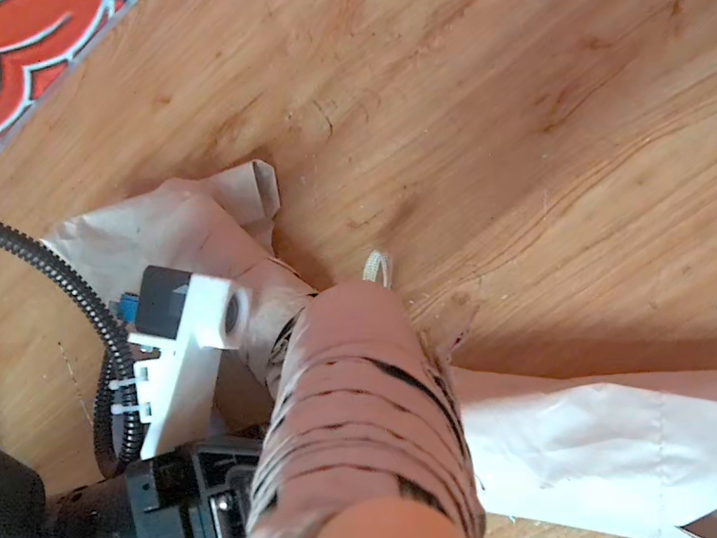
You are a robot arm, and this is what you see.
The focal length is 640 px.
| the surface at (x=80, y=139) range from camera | 54 cm |
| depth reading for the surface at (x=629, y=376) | 29 cm |
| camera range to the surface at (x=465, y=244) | 35 cm |
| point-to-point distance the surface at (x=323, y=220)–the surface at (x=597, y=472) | 21 cm |
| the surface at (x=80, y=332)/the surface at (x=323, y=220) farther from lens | The surface at (x=80, y=332) |
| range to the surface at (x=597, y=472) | 27 cm |
